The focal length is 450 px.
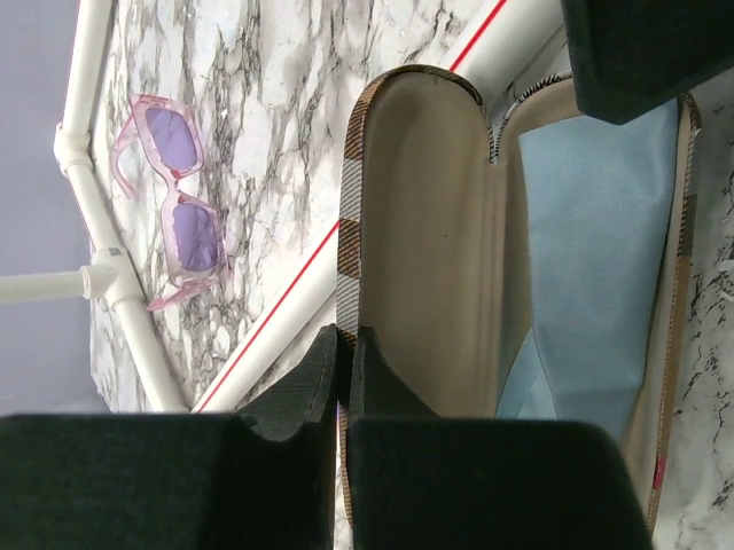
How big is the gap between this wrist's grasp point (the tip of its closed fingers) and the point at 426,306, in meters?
0.028

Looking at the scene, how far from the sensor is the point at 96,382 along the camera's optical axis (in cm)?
65.7

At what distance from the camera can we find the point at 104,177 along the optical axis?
509 mm

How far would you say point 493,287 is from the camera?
0.531 feet

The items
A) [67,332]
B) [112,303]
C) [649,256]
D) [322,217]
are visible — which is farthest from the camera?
[67,332]

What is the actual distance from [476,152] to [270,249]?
0.177 meters

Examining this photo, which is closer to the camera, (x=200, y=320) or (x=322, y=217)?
(x=322, y=217)

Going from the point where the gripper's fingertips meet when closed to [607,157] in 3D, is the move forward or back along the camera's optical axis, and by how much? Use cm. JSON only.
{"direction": "back", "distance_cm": 1.9}

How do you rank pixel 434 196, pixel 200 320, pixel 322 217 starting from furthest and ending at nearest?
pixel 200 320, pixel 322 217, pixel 434 196

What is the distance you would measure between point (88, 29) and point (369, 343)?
47.8 cm

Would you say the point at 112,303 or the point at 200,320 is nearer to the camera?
the point at 200,320

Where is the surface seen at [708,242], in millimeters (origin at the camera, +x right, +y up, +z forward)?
(103, 12, 136)

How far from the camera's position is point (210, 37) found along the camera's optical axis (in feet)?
1.028

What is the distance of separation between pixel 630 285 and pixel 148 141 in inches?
12.19

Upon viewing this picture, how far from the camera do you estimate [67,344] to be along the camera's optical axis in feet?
2.150

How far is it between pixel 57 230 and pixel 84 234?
0.030 metres

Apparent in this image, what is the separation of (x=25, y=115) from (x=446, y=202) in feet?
1.864

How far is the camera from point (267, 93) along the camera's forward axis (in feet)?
0.909

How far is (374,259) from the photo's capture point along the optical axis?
0.139m

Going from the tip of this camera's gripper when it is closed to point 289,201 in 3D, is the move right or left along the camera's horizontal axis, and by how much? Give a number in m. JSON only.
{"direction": "left", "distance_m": 0.043}

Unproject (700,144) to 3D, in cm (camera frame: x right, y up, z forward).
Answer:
(9.9, 4.1, 13.4)

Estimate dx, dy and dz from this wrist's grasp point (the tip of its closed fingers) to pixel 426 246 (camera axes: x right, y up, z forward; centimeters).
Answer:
(2.5, 3.0, 0.2)

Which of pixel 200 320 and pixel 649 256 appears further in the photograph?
pixel 200 320

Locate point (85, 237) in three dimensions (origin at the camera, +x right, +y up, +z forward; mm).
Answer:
(-389, 58, 607)

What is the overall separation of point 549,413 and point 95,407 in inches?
29.89

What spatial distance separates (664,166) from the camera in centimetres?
12.0

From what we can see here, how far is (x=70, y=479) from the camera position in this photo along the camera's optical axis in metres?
0.030
